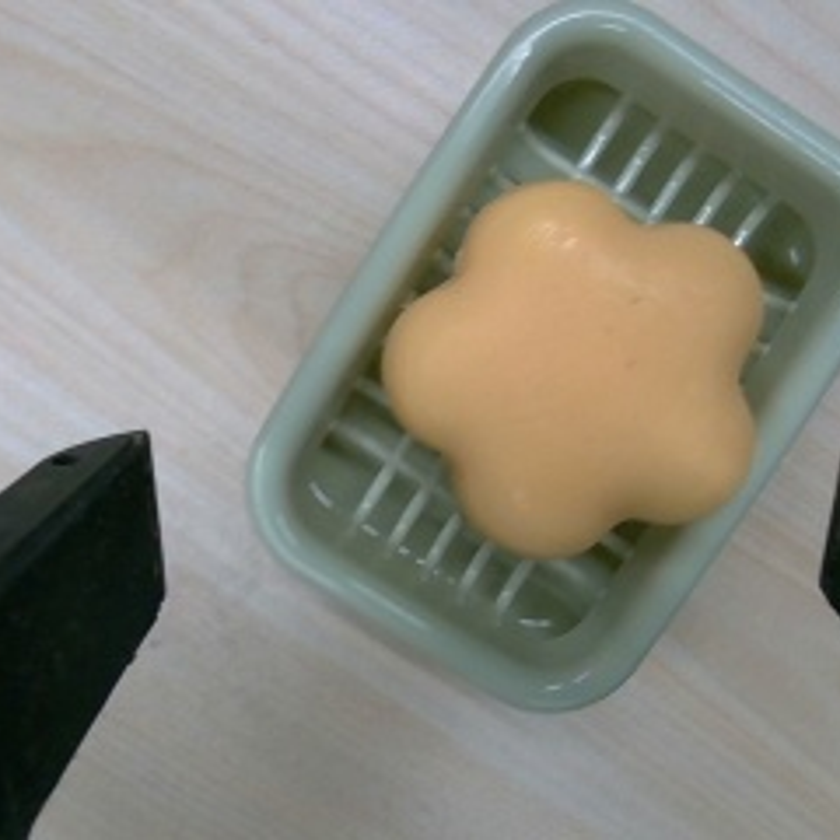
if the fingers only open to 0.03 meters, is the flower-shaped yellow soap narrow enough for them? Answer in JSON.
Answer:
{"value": false}
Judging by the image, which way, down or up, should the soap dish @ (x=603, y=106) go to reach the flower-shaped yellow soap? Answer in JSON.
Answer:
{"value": "down"}
